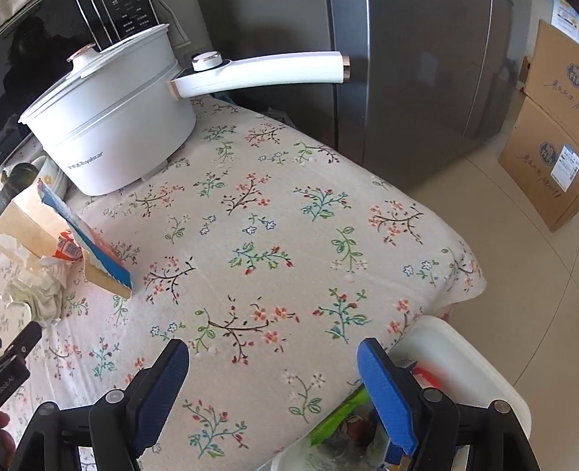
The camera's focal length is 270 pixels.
(1) Between the spot at x=143, y=183 and the white bin at x=483, y=383, what's the distance? Use mm. Tell me briefly.
Solution: 470 millimeters
(2) Please tell me the depth of the white bin at x=483, y=383 as seen from the camera. Use mm. Tell me briefly.
Solution: Close to 190 millimeters.
(3) I want to know how far the spot at x=179, y=466 is from the camera. Use mm. Tell me briefly.
Solution: Looks like 126 millimeters.
(4) Is the separation between the spot at x=352, y=183 and the camera under 200 millimeters?
Solution: no
